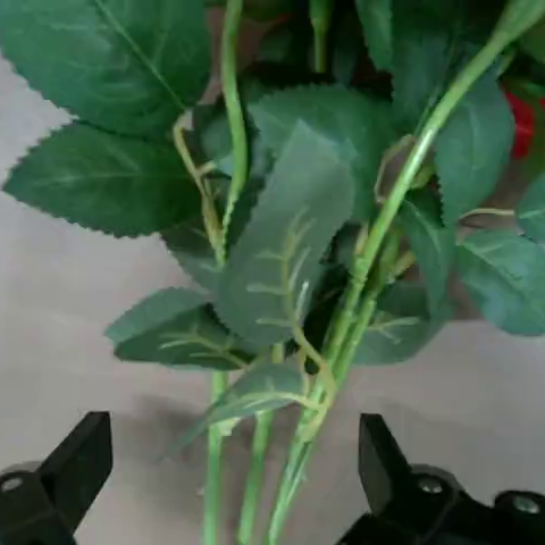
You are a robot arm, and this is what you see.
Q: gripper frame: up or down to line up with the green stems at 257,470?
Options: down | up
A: down
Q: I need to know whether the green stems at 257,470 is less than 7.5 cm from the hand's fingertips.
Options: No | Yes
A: Yes
